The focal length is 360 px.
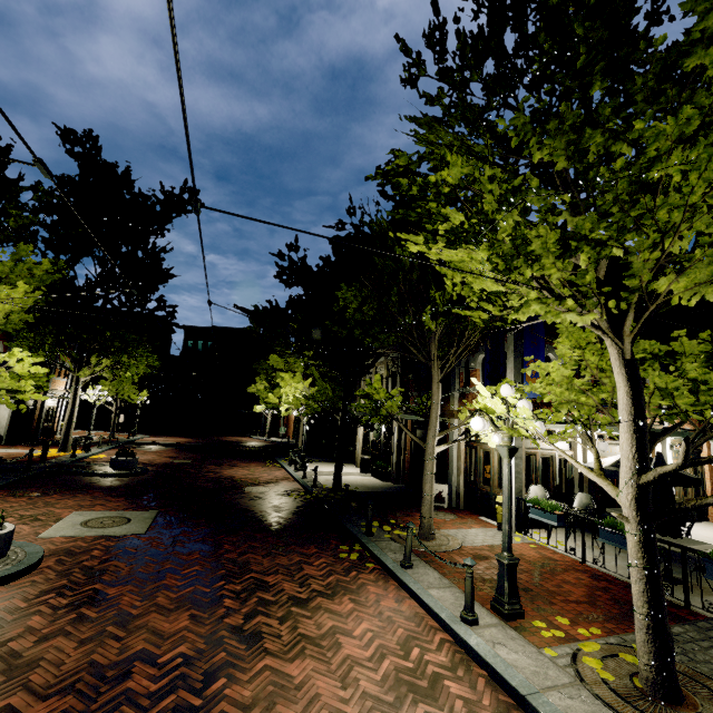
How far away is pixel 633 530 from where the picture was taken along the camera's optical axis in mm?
4297

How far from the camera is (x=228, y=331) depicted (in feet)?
167

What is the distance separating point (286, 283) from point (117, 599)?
12494mm

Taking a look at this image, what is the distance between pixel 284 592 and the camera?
6168 millimetres

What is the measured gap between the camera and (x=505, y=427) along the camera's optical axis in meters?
5.98

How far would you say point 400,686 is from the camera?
417 cm

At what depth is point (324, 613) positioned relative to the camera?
5.60m

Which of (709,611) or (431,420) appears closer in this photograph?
(709,611)

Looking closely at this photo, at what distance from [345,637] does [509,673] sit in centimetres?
213

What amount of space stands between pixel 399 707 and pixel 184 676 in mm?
2443

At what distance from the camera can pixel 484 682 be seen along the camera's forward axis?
4.34 meters

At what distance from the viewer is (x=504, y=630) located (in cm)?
525

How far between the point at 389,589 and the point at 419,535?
9.13ft

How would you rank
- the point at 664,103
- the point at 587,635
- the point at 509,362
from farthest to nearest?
the point at 509,362 > the point at 587,635 > the point at 664,103

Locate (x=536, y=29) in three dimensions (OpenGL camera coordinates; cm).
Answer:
(260, 473, -515)

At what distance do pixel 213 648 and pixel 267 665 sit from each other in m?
0.79

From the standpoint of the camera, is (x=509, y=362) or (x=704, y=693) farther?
(x=509, y=362)

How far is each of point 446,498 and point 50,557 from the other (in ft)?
36.2

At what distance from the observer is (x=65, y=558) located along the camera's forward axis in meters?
6.81

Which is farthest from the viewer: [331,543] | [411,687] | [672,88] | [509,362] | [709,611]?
[509,362]

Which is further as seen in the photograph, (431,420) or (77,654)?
(431,420)

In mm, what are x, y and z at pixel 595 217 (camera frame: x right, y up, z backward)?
(2436, 1414, -3635)

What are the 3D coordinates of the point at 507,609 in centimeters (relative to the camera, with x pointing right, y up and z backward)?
(236, -395, -556)
